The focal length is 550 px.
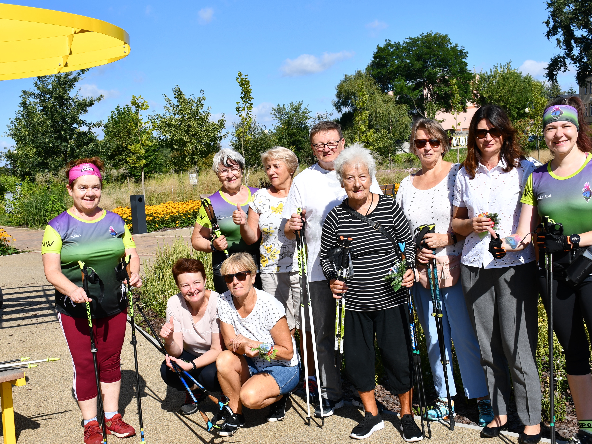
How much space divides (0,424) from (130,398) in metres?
0.95

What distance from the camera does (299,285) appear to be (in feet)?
13.8

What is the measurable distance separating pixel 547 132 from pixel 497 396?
5.48 ft

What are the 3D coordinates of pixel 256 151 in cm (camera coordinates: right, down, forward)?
(-252, -451, 3532)

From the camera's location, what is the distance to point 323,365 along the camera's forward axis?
13.1 feet

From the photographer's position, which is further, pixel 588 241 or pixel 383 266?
pixel 383 266

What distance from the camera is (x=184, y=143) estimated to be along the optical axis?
1298 inches

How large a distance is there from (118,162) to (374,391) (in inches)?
1231

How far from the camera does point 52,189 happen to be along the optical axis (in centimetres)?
2288

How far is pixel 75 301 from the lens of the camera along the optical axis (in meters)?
3.43

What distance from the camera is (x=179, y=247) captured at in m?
9.15

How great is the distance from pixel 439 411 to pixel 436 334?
20.9 inches

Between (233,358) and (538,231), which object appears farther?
(233,358)

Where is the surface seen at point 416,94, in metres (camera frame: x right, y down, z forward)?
(13.98, -14.77, 63.47)

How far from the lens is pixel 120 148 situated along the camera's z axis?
3353cm

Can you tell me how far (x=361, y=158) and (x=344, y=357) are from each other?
4.40ft

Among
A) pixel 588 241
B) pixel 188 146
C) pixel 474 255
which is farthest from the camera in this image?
pixel 188 146

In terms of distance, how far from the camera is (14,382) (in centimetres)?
385

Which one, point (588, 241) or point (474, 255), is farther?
point (474, 255)

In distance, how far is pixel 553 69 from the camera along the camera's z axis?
54389mm

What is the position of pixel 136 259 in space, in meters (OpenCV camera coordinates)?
(-1.12, 0.26, 3.84)

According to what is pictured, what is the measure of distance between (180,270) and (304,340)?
105 centimetres

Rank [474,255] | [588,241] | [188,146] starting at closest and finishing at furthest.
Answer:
[588,241] → [474,255] → [188,146]
